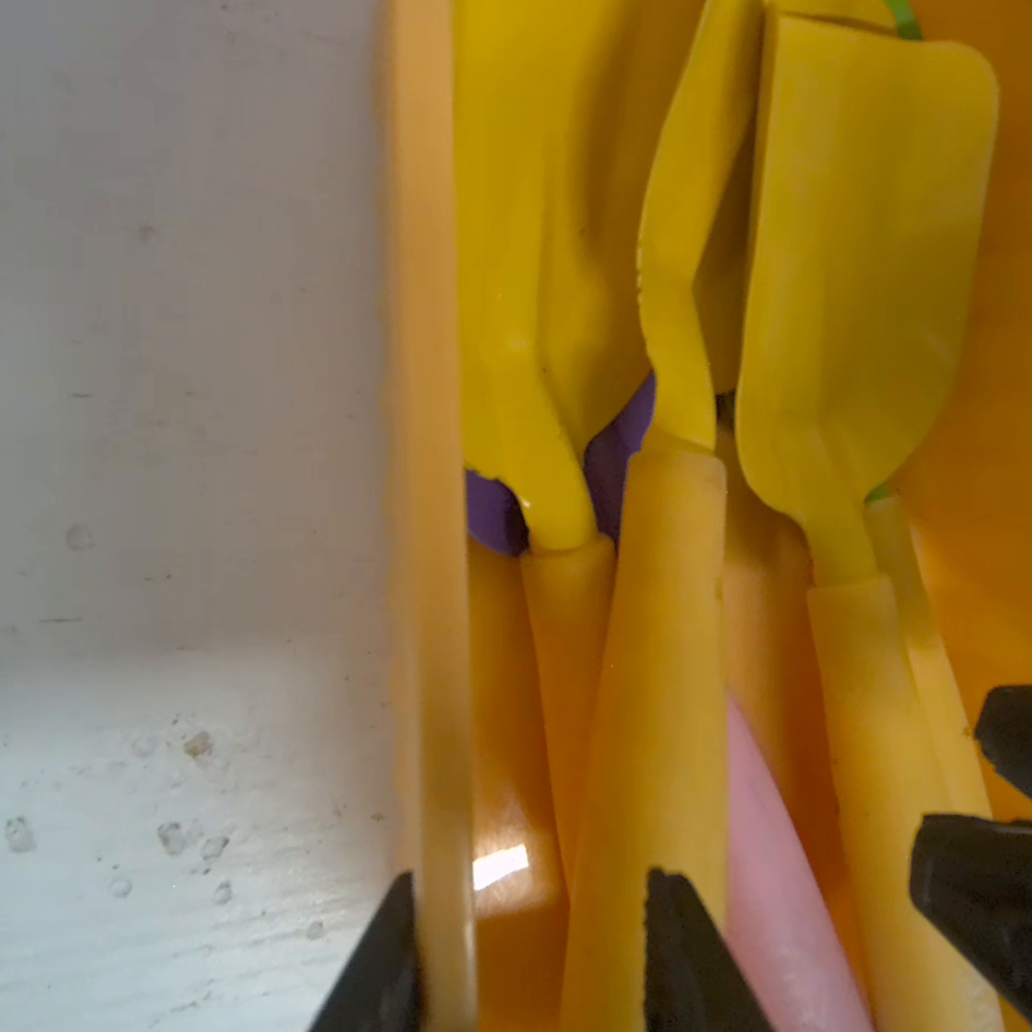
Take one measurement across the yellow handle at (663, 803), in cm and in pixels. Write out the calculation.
Real size ≈ 2.4 cm
Edges: (586, 795), (726, 810)
Apparent size = √((726 - 586)² + (810 - 795)²) = 141 px
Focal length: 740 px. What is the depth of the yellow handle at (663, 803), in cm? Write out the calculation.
Depth = focal length × real size / apparent size = 740 × 2.4 / 141 = 12.6 cm
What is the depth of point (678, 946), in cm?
7.9
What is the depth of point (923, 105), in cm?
14.5
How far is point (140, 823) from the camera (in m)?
0.124
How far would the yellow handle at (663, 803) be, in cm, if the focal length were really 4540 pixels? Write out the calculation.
Depth = focal length × real size / apparent size = 4540 × 2.4 / 141 = 77.3 cm
